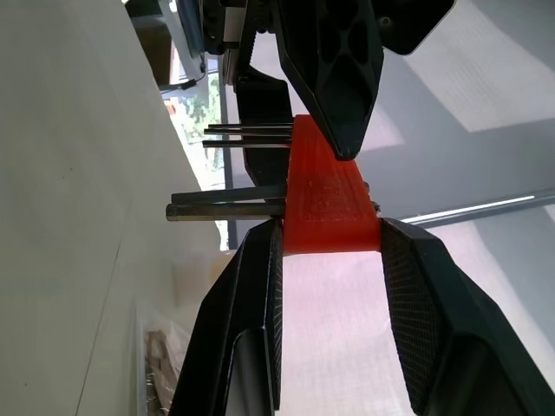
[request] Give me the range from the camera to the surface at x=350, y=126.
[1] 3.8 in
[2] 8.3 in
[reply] [1] 3.8 in
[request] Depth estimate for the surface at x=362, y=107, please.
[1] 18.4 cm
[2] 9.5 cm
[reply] [2] 9.5 cm
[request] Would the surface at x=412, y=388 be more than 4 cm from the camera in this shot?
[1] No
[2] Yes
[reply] [2] Yes
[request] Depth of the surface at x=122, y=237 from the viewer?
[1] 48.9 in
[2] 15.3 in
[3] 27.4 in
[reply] [2] 15.3 in
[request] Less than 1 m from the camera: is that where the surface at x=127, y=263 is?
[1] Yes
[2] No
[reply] [1] Yes
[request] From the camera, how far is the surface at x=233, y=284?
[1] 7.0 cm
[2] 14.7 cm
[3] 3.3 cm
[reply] [1] 7.0 cm
